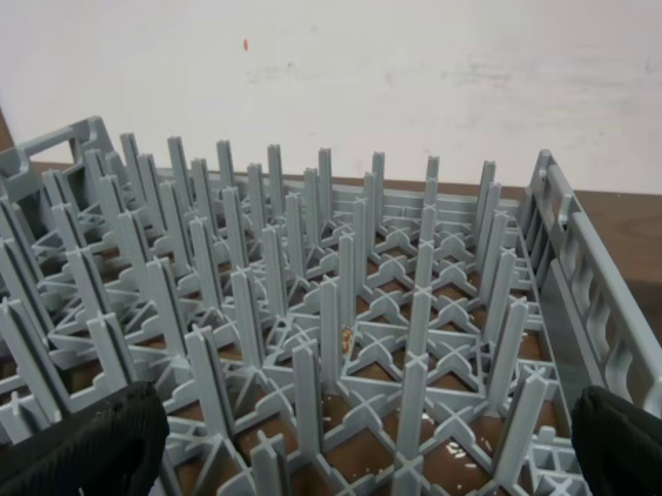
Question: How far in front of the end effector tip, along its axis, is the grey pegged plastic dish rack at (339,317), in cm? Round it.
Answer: 15 cm

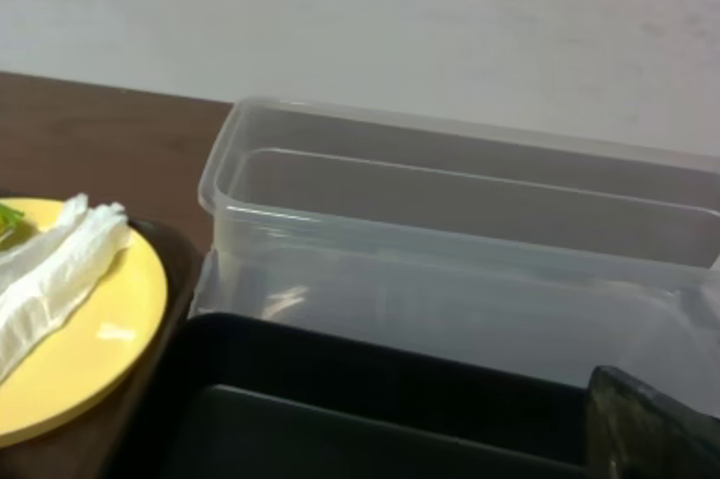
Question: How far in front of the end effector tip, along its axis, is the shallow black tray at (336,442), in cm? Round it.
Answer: 14 cm

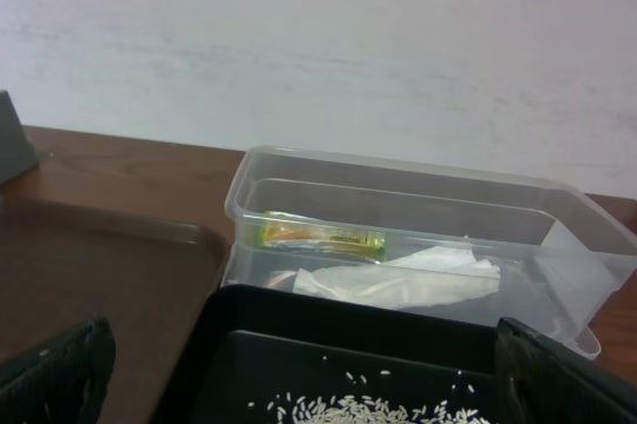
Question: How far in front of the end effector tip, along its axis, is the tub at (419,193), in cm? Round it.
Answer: 29 cm

